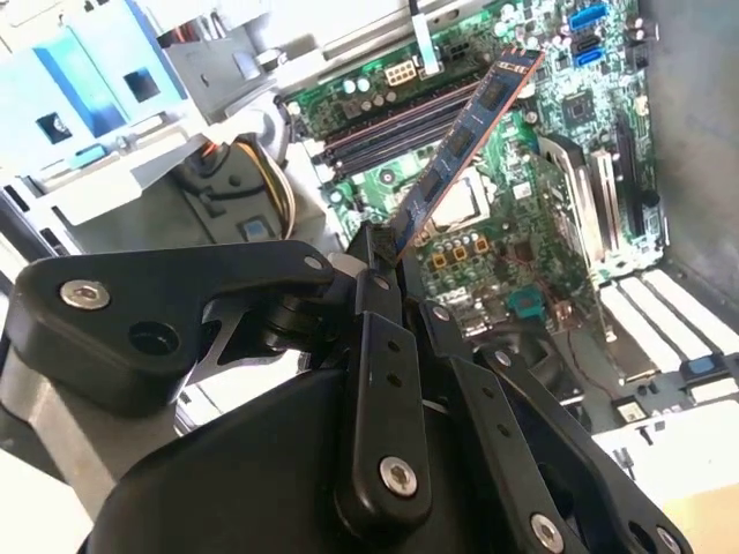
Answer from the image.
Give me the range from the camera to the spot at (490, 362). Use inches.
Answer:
4.3
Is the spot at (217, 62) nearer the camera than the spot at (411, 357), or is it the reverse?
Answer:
spot at (411, 357)
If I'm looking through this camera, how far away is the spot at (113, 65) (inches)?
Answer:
6.8
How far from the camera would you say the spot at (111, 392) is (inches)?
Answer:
2.5
